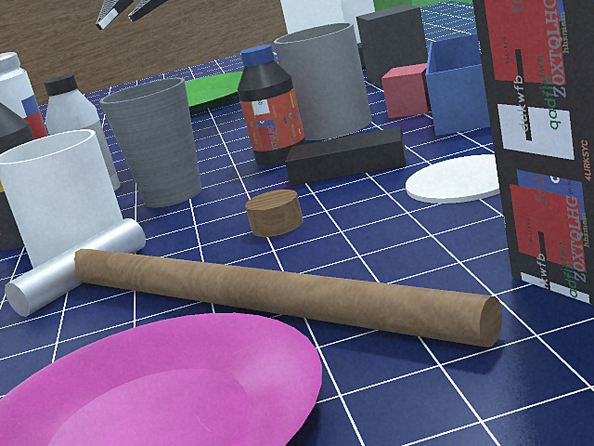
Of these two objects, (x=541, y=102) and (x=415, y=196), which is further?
(x=415, y=196)

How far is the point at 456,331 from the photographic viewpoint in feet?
1.27

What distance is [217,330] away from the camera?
1.460ft

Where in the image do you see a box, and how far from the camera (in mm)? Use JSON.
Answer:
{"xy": [346, 156], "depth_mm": 682}

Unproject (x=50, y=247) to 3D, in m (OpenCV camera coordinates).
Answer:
(-0.190, 0.019, 0.621)

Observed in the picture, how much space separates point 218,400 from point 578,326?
179 mm

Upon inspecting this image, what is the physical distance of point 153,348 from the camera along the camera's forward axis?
17.59 inches

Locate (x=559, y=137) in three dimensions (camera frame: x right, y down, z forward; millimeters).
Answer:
(125, -41, 383)

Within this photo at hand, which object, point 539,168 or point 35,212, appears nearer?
point 539,168

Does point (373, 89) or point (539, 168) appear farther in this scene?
point (373, 89)

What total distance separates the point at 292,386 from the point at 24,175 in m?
0.32

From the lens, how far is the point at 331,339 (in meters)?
0.43

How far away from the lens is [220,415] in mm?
382

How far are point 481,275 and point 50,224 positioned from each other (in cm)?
33.2

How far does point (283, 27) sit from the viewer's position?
20.505ft

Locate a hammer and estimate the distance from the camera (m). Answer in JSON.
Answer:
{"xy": [258, 290], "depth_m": 0.466}

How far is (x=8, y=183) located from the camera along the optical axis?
0.61m

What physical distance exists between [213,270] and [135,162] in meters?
0.25

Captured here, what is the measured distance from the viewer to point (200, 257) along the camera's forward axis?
58.9 centimetres
